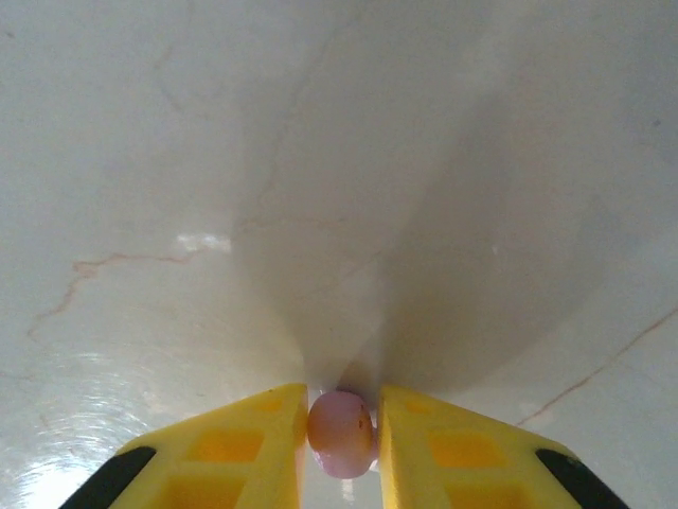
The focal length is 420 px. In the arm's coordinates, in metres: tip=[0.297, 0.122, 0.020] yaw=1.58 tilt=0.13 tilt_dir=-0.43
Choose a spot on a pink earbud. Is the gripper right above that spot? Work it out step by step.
Pink earbud: at (340, 433)
Where the gripper would land: (342, 403)
Offset right in the image ≈ -0.001 m
Offset up in the image ≈ -0.001 m
Image right, in the arm's axes = (cos(yaw), sin(yaw)) = (cos(1.58), sin(1.58)) = (-0.009, 1.000)
Image up, in the arm's axes = (-sin(yaw), cos(yaw)) = (-1.000, -0.009)
Move = offset right × image right + offset up × image up = -0.001 × (-0.009, 1.000) + (-0.001) × (-1.000, -0.009) = (0.001, -0.001) m
Target = tip + move = (0.297, 0.122) + (0.001, -0.001) = (0.298, 0.121) m
Length of the move = √(0.001² + (-0.001)²) = 0.001 m
Lined up (within 0.02 m)? 0.001 < 0.02, so yes
